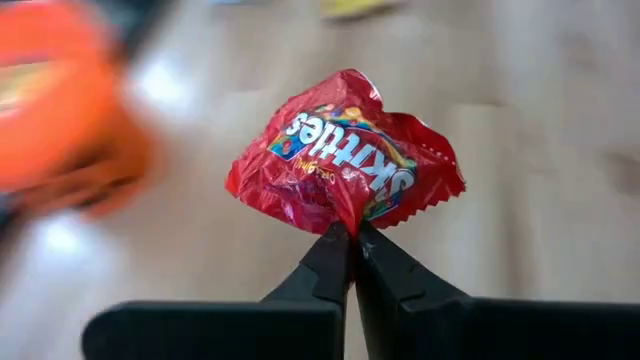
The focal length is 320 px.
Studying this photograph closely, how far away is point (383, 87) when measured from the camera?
0.280 m

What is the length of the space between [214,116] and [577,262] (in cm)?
29.5

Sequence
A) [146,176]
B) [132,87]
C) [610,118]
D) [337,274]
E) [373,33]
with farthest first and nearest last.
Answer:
[132,87]
[373,33]
[146,176]
[610,118]
[337,274]

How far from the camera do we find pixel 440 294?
61mm

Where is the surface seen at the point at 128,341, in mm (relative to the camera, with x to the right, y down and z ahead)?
(-21, 17, 35)

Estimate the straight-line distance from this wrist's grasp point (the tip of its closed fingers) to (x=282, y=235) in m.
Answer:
0.126

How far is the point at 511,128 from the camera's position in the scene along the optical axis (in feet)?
0.773

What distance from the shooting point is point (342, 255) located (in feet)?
0.255

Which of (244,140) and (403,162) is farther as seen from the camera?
(244,140)

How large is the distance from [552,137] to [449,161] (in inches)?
6.59

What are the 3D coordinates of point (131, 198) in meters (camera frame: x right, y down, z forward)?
(-0.161, 0.013, 0.272)

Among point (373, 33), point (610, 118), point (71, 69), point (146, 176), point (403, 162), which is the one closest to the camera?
point (403, 162)

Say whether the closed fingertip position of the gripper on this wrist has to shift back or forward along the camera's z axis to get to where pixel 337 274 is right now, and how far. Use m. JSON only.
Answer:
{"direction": "back", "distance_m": 0.041}

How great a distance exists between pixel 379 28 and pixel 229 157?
0.194 metres

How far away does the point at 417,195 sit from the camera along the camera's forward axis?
11.1 centimetres

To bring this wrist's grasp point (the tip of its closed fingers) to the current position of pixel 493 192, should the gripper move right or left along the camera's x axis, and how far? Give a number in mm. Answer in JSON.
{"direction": "right", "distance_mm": 104}

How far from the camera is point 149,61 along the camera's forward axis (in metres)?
0.369

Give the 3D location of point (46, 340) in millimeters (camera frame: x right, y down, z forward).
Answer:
(-191, 109, 223)

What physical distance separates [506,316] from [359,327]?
0.170 m

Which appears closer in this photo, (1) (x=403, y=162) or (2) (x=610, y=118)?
(1) (x=403, y=162)

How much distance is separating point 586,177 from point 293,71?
0.247 meters

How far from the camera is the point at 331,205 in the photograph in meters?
0.107

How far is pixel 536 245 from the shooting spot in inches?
7.59

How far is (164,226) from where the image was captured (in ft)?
0.825

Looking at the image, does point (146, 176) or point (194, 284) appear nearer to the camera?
point (194, 284)

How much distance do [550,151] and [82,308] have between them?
0.347 meters

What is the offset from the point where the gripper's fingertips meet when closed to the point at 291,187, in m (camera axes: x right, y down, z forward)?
(-0.021, -0.017, 0.001)
